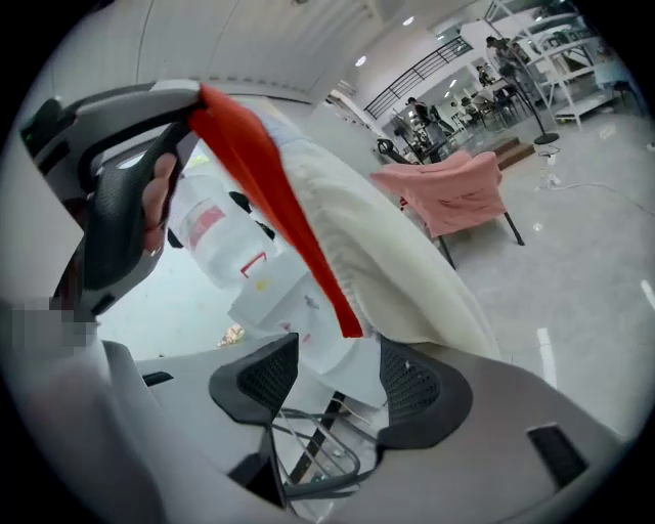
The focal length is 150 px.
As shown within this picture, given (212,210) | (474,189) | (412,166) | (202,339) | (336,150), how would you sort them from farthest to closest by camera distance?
(336,150) > (412,166) > (202,339) > (474,189) > (212,210)

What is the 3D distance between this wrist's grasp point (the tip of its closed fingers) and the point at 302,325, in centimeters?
44.1

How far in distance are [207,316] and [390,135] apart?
7.261m

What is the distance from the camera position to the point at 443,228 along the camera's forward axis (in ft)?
2.713

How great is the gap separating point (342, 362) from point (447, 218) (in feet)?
3.085

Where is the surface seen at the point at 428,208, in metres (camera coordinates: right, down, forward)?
(0.544, -0.313, 0.812)

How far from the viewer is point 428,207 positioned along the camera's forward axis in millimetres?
808

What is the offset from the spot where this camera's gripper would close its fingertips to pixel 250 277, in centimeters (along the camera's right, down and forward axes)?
(-26.1, -0.1, 34.3)

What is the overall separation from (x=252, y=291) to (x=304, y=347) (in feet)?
0.876

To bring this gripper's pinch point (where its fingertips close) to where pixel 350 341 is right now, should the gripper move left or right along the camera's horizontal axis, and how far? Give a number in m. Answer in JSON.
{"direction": "right", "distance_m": 0.061}

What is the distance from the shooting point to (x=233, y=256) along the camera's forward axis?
46.4cm

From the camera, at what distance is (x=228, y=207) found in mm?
475

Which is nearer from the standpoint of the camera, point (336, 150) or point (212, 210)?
point (212, 210)

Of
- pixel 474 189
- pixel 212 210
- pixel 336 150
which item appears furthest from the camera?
pixel 336 150

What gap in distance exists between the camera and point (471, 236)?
102.1 centimetres

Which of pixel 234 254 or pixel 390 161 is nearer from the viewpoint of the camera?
pixel 234 254

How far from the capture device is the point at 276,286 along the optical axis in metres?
0.463

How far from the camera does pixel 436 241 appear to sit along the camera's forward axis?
113.8 cm

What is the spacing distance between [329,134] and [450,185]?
141.4 centimetres

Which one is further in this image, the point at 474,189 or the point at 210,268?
the point at 474,189

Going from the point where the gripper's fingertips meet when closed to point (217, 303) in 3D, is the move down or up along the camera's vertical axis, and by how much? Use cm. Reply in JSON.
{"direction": "down", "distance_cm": 22.4}

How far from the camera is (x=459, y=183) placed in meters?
0.634

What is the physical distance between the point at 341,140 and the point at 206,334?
2.055 meters

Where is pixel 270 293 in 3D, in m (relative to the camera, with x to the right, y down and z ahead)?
(-0.201, 0.099, 0.452)

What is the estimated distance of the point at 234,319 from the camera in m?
0.404

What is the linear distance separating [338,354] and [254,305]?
0.340 metres

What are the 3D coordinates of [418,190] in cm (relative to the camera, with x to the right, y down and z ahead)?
(46.0, -39.5, 77.0)
